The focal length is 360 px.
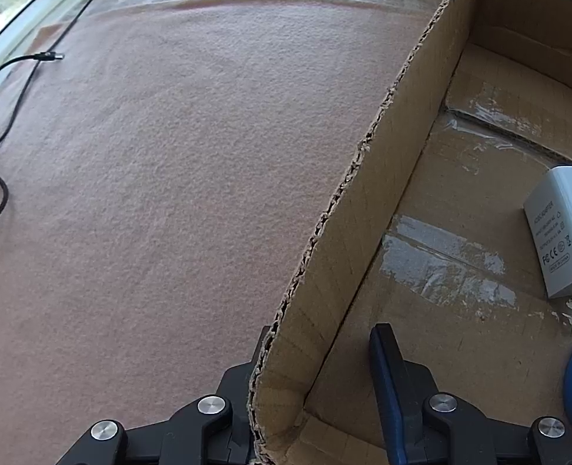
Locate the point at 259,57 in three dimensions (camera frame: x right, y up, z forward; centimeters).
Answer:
(-1.9, 11.1, 21.2)

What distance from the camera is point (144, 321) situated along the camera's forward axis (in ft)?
0.481

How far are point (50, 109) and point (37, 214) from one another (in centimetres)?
10.1

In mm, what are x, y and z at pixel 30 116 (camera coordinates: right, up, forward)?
(-210, 94, 229)

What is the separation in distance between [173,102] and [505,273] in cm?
20.1

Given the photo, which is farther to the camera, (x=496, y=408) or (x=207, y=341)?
(x=207, y=341)

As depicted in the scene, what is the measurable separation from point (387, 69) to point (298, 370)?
0.178m

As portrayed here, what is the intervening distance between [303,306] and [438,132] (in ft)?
0.425

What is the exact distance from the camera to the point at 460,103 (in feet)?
0.560

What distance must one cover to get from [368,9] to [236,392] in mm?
264

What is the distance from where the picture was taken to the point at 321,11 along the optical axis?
232mm

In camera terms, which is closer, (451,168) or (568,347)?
(568,347)

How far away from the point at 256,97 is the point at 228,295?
11.3cm

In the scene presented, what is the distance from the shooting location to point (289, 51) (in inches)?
8.34

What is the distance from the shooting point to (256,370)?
72 millimetres

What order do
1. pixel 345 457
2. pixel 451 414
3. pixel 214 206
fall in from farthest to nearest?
1. pixel 214 206
2. pixel 345 457
3. pixel 451 414

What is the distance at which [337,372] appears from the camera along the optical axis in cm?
12.4

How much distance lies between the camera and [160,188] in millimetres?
175

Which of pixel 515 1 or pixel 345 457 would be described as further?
pixel 515 1

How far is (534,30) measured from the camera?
165mm

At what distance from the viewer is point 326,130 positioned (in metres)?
0.178

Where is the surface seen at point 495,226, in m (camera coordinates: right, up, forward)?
(0.092, 0.003, 0.141)

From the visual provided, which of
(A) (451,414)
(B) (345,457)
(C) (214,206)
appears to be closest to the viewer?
(A) (451,414)
